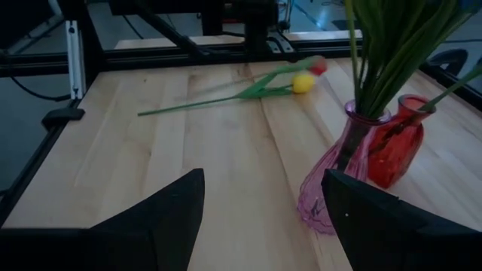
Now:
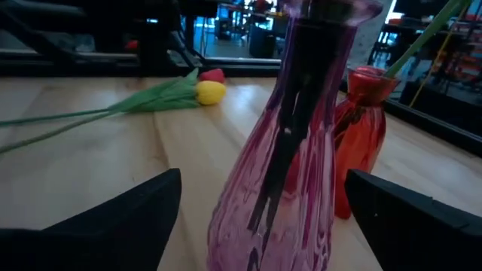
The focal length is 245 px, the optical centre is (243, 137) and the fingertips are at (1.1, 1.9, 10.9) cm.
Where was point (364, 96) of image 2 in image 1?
[406, 119]
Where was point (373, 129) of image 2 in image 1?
[409, 139]
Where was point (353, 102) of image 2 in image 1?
[398, 121]
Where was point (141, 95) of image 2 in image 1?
[252, 87]
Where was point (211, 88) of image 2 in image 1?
[302, 81]
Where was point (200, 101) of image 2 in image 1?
[293, 90]
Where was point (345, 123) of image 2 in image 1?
[390, 133]
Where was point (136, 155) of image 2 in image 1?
[255, 133]
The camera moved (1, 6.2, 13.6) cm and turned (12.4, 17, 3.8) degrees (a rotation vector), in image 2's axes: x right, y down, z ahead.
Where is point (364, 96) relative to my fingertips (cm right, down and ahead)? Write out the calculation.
Match in image 1: (406, 119)
Lens distortion: small
Corrected for the turn = (406, 119) rotated by (-12.4, -17, -3.8) degrees = (317, 164)
Parallax in y = 164 - 96 = 68 px
Pixels from centre = 164 - 137 = 27 px
Depth = (focal length × move down - pixels from centre × move ahead) / parallax = (245 × 6.2 - 27 × 13.6) / 68 = (1519 - 367.2) / 68 = 1151.8 / 68 = 16.9 cm
Right of the camera ≈ 8.5 cm
Down from the camera ≈ -2.8 cm
From the fingertips = (right, down, depth) - fingertips = (8.5, -2.8, 16.9) - (1.1, 1.9, 10.9) = (7.4, -4.7, 6.0) cm
Is that point where the fingertips would close? no
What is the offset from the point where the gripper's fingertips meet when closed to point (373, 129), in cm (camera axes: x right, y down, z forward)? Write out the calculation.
Match in image 1: (409, 139)
Lens distortion: small
Corrected for the turn = (409, 139) rotated by (-12.4, -17, -3.8) degrees = (322, 182)
Parallax in y = 182 - 129 = 53 px
Pixels from centre = 182 - 137 = 45 px
Depth = (focal length × move down - pixels from centre × move ahead) / parallax = (245 × 6.2 - 45 × 13.6) / 53 = (1519 - 612) / 53 = 907 / 53 = 17.1 cm
Right of the camera = (x - centre x) × depth / focal length = (373 - 243) × 17.1 / 245 = 9.1 cm
Down from the camera = (y - centre y) × depth / focal length = (129 - 137) × 17.1 / 245 = -0.6 cm
From the fingertips = (right, down, depth) - fingertips = (9.1, -0.6, 17.1) - (1.1, 1.9, 10.9) = (8.0, -2.5, 6.2) cm
Is that point where the fingertips would close? no
